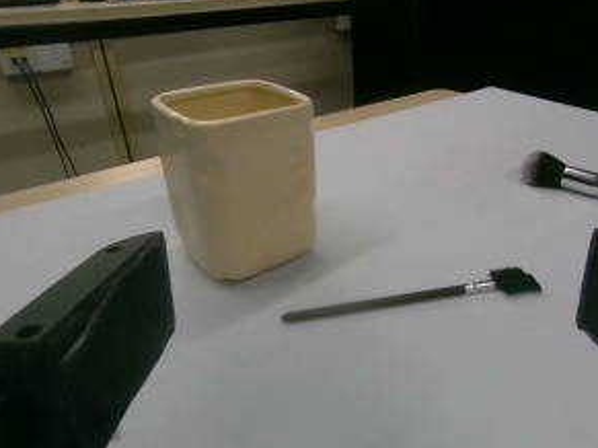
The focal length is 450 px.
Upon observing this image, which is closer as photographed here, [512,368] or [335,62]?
[512,368]

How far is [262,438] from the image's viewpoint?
199 millimetres

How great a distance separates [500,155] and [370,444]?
0.361 metres

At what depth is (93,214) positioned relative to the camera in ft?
1.255

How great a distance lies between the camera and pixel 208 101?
30.6 centimetres

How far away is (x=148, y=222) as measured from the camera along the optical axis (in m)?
0.367

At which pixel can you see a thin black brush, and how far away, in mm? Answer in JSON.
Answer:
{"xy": [409, 299], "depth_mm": 270}

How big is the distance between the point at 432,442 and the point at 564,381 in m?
0.079

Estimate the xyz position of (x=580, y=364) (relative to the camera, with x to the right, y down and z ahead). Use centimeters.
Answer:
(14.6, 7.3, 22.0)

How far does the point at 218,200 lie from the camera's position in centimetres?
25.6

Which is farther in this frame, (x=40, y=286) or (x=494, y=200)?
(x=494, y=200)

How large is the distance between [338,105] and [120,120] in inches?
36.05

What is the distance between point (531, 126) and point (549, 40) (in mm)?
673

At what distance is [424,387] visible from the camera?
215mm

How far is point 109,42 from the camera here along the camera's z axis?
135.0 centimetres

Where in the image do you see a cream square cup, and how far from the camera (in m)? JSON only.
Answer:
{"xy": [235, 177], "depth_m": 0.251}

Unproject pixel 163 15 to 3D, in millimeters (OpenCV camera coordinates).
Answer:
(-309, -479, 1040)

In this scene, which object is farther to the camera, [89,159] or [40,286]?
[89,159]

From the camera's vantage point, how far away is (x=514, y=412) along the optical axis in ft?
0.657
